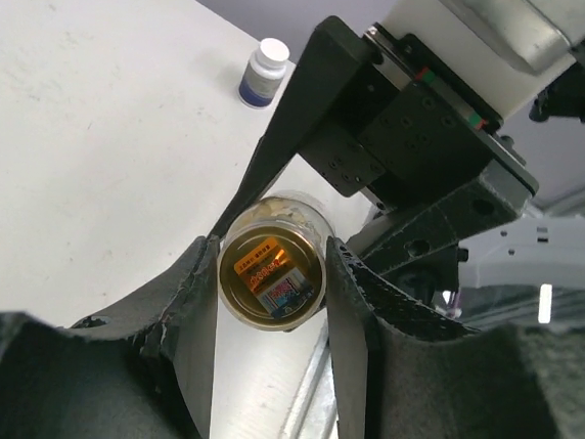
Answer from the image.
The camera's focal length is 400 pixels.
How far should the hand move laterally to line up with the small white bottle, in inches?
left by 0.7
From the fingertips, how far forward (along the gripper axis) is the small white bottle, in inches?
14.1
